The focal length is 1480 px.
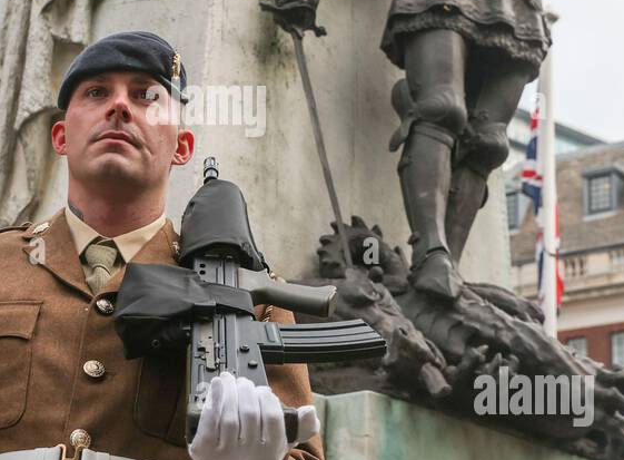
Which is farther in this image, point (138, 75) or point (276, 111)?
point (276, 111)

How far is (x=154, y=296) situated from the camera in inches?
106

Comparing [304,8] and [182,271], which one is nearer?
[182,271]

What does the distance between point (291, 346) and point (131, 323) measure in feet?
0.97

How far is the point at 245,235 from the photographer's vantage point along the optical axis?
9.43 ft

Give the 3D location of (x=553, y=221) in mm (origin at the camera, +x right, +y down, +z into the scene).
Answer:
(3000, -117, 18732)

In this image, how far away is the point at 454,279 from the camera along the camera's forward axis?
6.16 metres

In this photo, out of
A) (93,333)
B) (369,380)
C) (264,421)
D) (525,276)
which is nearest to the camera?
(264,421)

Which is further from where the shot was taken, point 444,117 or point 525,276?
point 525,276

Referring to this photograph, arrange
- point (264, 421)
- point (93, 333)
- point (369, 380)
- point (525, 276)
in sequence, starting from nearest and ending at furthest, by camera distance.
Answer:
point (264, 421) < point (93, 333) < point (369, 380) < point (525, 276)

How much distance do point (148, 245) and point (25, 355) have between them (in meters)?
0.34

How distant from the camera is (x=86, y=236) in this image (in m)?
3.13

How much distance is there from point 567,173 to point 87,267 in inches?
2160

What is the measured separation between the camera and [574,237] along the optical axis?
5439 centimetres

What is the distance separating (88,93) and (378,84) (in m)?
4.24

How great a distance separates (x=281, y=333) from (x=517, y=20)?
431 centimetres

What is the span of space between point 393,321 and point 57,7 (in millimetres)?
2450

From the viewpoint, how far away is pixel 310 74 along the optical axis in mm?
6831

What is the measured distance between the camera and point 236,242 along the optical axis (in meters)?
2.84

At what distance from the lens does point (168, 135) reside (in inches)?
120

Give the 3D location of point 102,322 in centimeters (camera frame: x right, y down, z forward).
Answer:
(-42, 19, 297)

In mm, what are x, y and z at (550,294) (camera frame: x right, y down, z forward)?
(2927, 789, 18582)

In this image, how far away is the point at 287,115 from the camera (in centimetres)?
662
